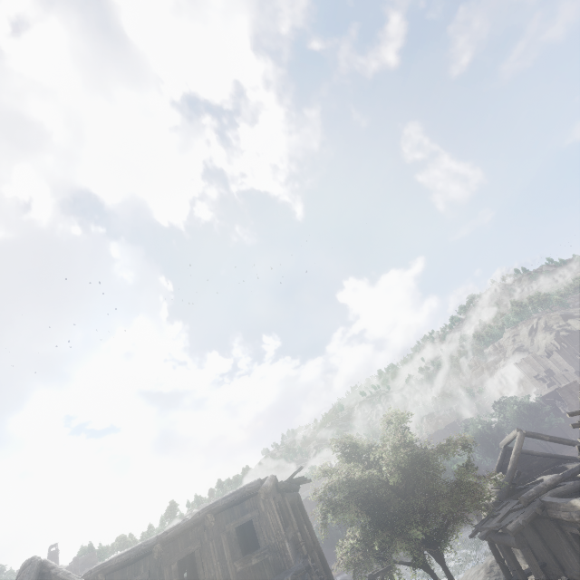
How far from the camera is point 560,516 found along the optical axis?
14109 mm

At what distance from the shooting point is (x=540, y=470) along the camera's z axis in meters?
23.5

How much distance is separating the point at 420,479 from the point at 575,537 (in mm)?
9590

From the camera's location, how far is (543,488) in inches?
654

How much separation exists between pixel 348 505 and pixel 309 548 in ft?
26.2

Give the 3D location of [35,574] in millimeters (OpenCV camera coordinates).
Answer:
(-6160, 6885, 7027)

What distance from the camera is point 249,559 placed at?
33.8 ft

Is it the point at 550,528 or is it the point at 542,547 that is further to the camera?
the point at 542,547

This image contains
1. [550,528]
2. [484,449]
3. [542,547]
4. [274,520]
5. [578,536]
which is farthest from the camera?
[484,449]

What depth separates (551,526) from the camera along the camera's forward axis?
1518 centimetres

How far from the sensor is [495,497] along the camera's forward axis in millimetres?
21078

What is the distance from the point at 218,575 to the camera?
1028 centimetres

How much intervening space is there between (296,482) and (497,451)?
58.2 m

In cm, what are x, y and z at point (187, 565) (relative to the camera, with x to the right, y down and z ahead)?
(-435, 1163, 1226)

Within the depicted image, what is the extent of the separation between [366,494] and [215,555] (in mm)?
12714

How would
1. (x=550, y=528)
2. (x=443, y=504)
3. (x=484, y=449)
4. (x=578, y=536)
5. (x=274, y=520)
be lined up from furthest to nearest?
1. (x=484, y=449)
2. (x=443, y=504)
3. (x=550, y=528)
4. (x=578, y=536)
5. (x=274, y=520)

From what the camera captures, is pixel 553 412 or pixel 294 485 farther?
pixel 553 412

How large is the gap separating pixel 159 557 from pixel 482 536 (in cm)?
1705

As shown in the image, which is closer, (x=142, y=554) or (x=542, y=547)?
(x=142, y=554)

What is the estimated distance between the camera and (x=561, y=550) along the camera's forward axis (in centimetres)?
1501

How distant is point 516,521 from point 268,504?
13791 millimetres

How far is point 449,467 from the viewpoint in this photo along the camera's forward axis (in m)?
55.3

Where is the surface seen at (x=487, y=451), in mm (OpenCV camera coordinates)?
(35747, 29337, 52594)
